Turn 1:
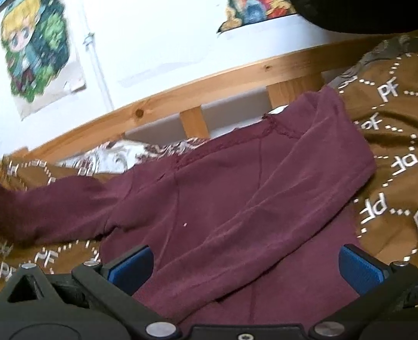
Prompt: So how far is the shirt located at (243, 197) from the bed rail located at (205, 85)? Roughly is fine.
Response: About 12 inches apart.

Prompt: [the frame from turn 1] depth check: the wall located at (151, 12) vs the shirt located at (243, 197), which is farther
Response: That would be the wall.

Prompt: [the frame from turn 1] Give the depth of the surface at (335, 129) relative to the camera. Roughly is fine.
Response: It's 14 inches away.

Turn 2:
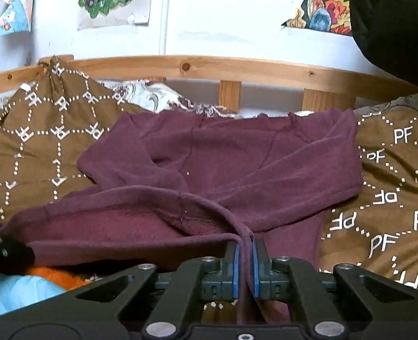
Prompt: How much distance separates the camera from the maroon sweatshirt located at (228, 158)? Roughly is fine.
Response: I'd estimate 17 inches.

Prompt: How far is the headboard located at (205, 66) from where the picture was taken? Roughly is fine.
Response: 25 inches from the camera.

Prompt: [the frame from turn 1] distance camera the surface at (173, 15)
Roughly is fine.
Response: It's 23 inches away.

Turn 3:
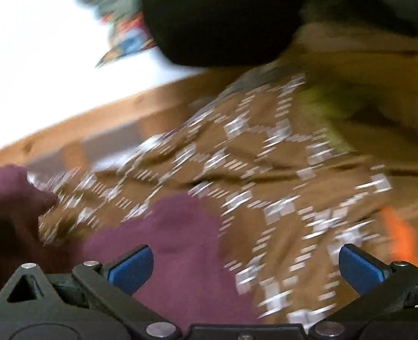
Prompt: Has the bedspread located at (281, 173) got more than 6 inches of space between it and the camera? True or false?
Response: true

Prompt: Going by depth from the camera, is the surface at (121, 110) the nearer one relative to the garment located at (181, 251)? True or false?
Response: false

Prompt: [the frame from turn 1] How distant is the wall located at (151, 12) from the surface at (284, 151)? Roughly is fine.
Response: Close to 19 inches.

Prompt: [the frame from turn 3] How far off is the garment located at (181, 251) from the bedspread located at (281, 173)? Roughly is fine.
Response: approx 6 inches

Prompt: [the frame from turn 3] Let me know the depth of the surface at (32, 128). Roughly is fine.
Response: I'd say 24 inches.

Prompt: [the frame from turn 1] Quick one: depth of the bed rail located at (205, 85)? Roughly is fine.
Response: About 23 inches from the camera.

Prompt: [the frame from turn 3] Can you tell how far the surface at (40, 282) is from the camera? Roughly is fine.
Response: It's 3 inches away.

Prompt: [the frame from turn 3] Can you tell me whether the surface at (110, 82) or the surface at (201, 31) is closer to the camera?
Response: Looks like the surface at (201, 31).

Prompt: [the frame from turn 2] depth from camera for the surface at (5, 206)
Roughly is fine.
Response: Somewhere near 13 inches.

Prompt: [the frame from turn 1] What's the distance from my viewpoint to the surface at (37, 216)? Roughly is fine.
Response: Looks like 17 inches.

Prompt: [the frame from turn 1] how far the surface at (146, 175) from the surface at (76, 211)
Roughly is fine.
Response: Looks like 6 inches.

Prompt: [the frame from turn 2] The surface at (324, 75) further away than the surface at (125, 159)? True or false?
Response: true

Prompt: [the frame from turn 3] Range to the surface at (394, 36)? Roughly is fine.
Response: 12 inches from the camera.

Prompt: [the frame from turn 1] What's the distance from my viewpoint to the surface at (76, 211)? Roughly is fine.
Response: It's 17 inches away.

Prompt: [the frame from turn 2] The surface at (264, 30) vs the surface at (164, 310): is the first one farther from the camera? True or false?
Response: true

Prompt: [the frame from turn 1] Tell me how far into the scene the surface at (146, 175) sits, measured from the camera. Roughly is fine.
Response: That's 20 inches.

